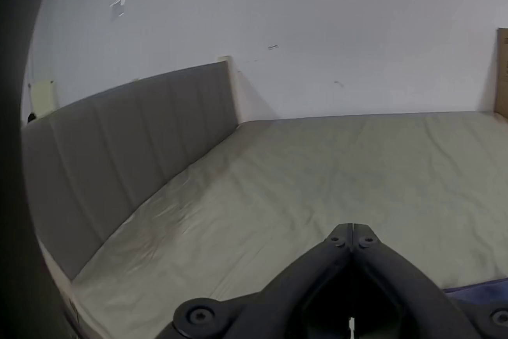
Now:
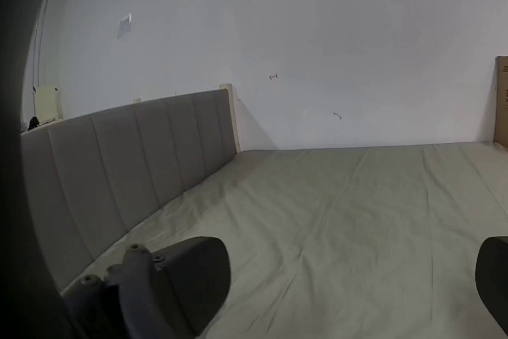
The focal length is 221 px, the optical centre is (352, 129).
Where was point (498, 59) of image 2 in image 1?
[499, 31]
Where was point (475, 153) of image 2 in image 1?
[476, 123]
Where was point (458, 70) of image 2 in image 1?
[460, 40]
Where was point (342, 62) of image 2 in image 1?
[344, 30]
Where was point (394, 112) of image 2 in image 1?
[395, 80]
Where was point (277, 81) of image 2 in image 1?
[278, 51]
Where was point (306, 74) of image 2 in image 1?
[307, 43]
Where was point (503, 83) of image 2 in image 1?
[505, 55]
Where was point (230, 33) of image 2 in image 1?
[229, 5]
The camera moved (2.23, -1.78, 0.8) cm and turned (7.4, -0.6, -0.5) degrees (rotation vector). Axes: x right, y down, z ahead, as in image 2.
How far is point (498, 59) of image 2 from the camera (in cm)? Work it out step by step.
Match in image 1: (499, 31)
Lens distortion: too large to triangulate
Estimated depth ≈ 106.3 cm
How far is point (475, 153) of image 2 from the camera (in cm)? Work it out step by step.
Match in image 1: (476, 123)
Lens distortion: too large to triangulate
Estimated depth ≈ 95.1 cm
